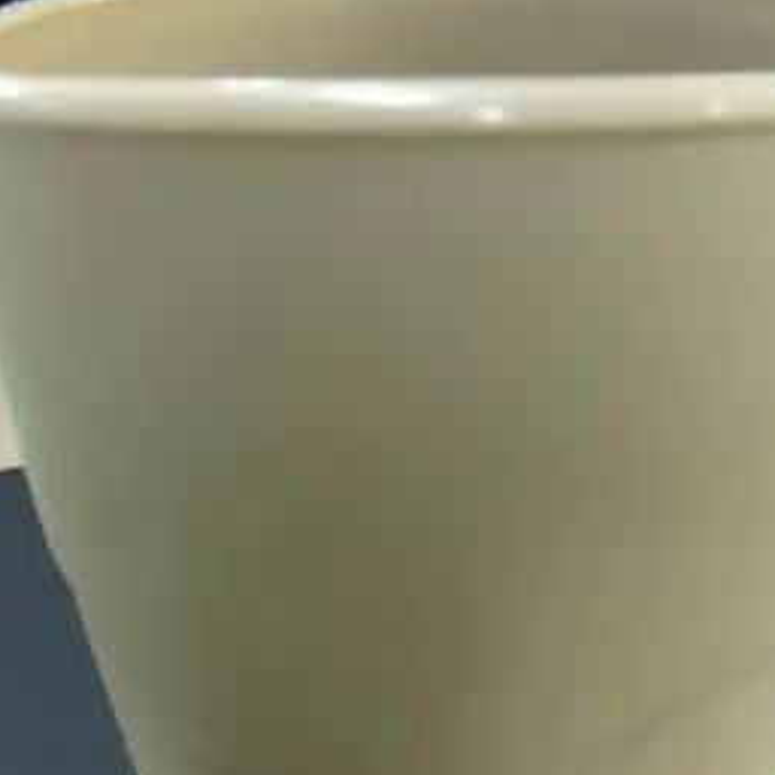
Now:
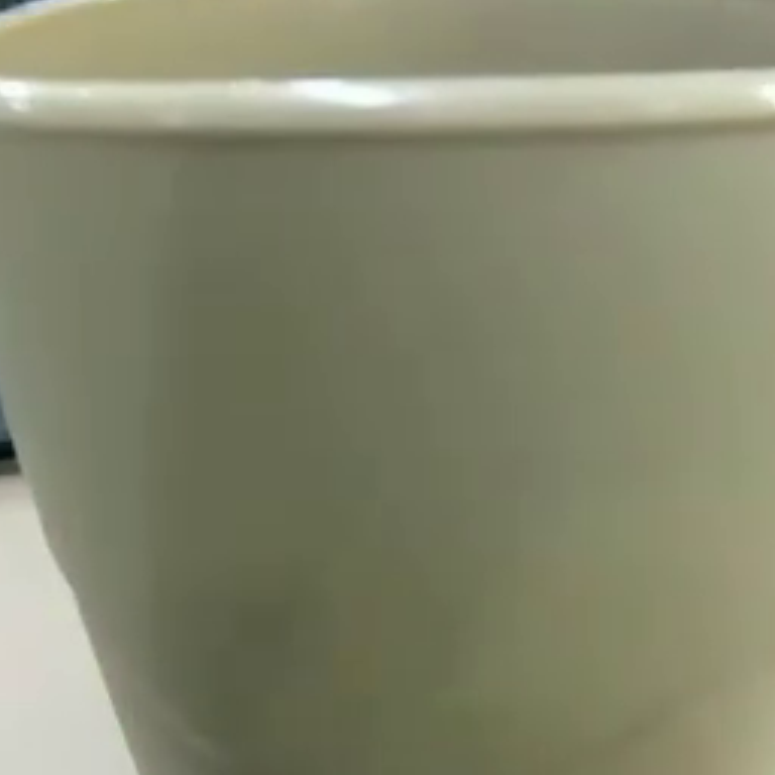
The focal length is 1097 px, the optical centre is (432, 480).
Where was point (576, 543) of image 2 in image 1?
moved
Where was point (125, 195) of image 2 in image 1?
on the gripper
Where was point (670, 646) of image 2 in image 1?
on the gripper
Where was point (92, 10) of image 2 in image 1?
on the gripper
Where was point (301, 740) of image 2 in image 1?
on the gripper
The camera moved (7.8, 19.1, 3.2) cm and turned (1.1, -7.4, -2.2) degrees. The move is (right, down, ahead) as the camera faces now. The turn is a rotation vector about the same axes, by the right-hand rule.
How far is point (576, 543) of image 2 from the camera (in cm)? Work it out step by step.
In image 1: it moved, so can't triangulate
Depth by eye ~ 6.3 cm
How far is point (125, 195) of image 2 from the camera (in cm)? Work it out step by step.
In image 1: it moves with the camera, so can't triangulate
Depth by eye ~ 5.2 cm
